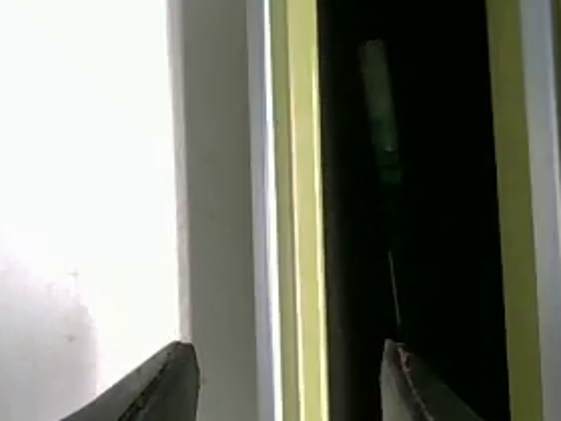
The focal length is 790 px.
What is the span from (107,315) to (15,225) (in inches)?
1.88

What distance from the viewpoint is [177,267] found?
1.031ft

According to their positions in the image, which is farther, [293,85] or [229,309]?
[229,309]

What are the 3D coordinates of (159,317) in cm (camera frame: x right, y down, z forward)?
(-4.8, 4.3, 31.0)

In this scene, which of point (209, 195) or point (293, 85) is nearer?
point (293, 85)

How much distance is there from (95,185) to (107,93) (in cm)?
3.6

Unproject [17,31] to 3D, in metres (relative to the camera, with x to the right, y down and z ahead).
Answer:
(-0.098, -0.067, 0.305)

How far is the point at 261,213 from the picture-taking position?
0.253m

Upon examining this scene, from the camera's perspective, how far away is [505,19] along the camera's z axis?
25.4 cm

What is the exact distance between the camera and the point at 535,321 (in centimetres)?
24.4

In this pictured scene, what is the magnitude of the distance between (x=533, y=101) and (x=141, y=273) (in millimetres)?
165

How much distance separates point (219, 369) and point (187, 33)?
0.447ft

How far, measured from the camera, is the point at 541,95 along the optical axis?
21.4cm

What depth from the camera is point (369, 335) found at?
319 mm

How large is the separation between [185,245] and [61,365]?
0.066 m

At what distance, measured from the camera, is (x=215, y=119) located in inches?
12.81

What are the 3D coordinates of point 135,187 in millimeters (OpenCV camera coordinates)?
(-56, -8, 313)

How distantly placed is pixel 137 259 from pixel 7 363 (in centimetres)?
6.2

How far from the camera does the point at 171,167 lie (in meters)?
0.318

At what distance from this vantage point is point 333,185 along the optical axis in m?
0.324
